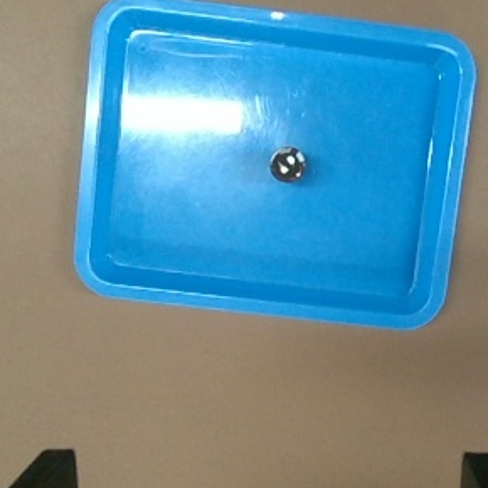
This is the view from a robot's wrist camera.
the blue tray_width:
0.333 metres
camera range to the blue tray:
0.554 metres
